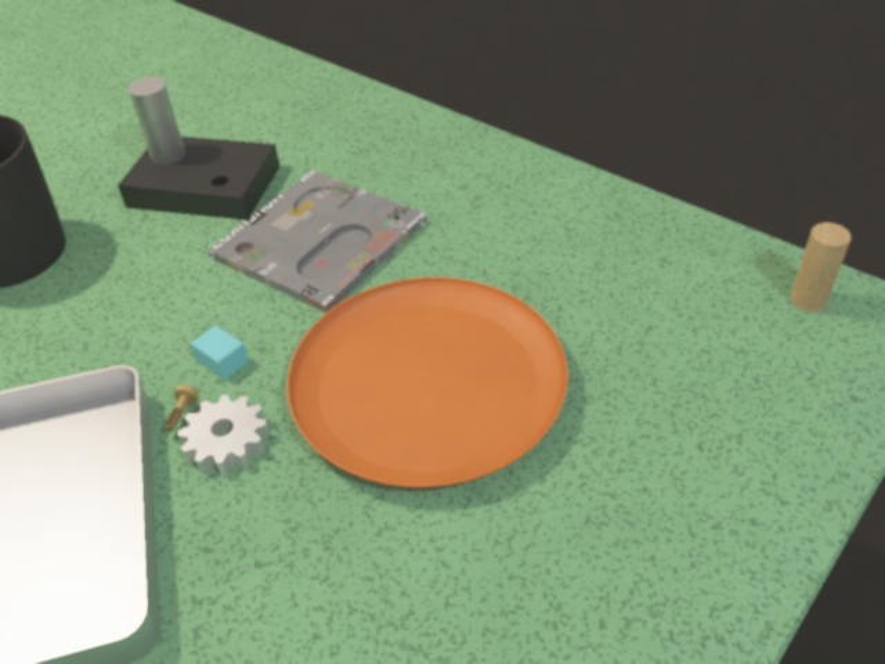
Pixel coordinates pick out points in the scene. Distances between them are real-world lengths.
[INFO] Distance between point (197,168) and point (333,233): 128 mm
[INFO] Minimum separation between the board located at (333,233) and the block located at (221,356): 57 mm
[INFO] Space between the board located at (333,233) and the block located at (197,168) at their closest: 7 mm
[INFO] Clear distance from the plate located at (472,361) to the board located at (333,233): 14 mm
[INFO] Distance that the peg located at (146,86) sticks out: 59 mm
